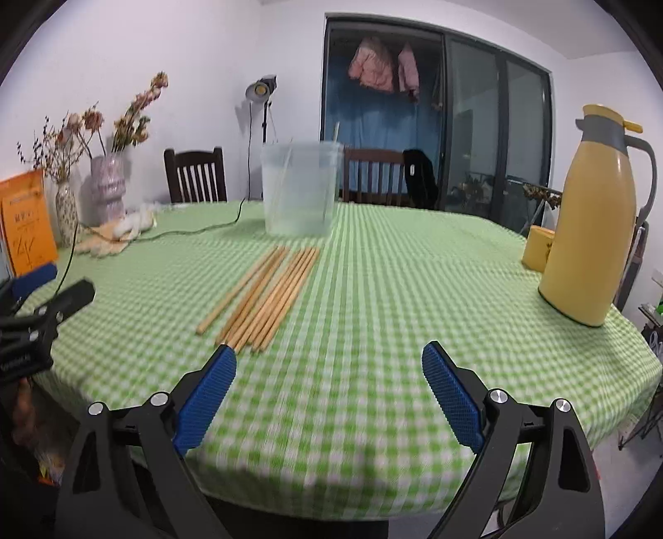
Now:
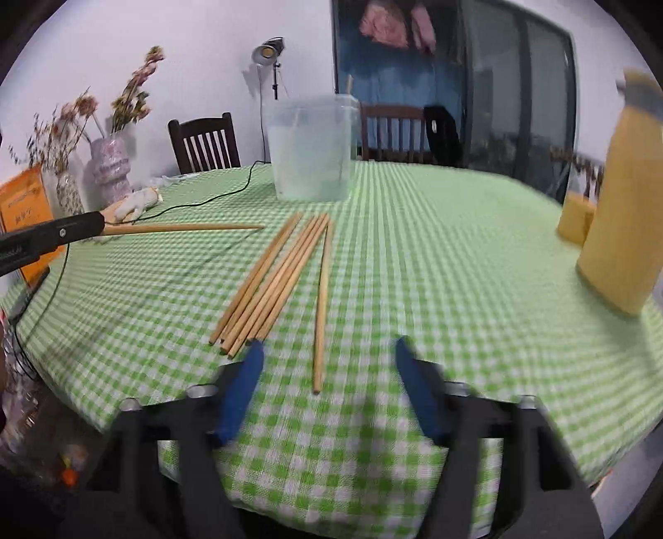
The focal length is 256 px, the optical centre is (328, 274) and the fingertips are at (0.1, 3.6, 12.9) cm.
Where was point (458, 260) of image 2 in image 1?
[426, 286]
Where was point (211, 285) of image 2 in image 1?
[208, 306]
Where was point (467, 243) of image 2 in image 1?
[436, 273]
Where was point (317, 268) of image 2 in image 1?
[304, 293]
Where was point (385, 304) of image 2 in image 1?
[363, 318]
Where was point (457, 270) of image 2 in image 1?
[425, 294]
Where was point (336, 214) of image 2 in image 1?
[320, 249]
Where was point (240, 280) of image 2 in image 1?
[235, 301]
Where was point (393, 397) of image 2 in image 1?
[371, 400]
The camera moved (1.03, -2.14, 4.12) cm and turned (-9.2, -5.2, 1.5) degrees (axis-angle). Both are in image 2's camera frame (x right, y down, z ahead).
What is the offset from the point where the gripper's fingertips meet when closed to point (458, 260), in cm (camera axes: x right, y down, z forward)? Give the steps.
Match in image 1: (426, 286)
Lens distortion: too large to triangulate
Depth by eye ≈ 25.3 cm
Right of the camera ≈ 14.1 cm
Down from the camera ≈ -1.6 cm
Offset = (right, down, depth) - fingertips = (14.1, -1.6, 25.3) - (0.1, 3.6, 12.9) = (14.0, -5.2, 12.4) cm
Between the fingers? no
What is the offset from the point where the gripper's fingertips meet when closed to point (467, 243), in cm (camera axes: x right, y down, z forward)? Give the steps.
Match in image 1: (436, 273)
Lens distortion: too large to triangulate
Depth by eye ≈ 28.4 cm
Right of the camera ≈ 17.3 cm
Down from the camera ≈ -3.9 cm
Offset = (right, down, depth) - fingertips = (17.3, -3.9, 28.4) - (0.1, 3.6, 12.9) = (17.2, -7.5, 15.5) cm
Between the fingers? no
